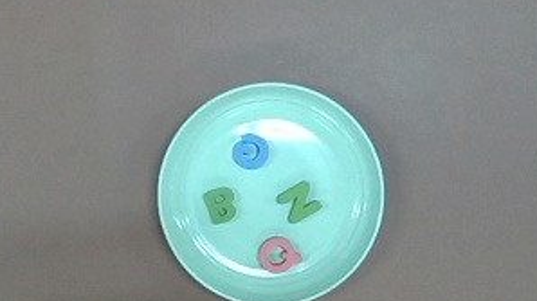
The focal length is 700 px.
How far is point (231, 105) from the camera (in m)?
0.62
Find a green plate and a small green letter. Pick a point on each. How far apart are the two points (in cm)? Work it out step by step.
Green plate: pixel (271, 197), depth ≈ 63.2 cm
Small green letter: pixel (218, 199), depth ≈ 63.2 cm
Difference across the image ≈ 4.7 cm
Depth difference = 63.2 - 63.2 = 0.0 cm
Straight-line distance = sqrt(difference across the image^2 + depth difference^2) = sqrt(4.7^2 + 0.0^2) = 4.7 cm
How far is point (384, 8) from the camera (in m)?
0.62
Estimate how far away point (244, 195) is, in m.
0.63
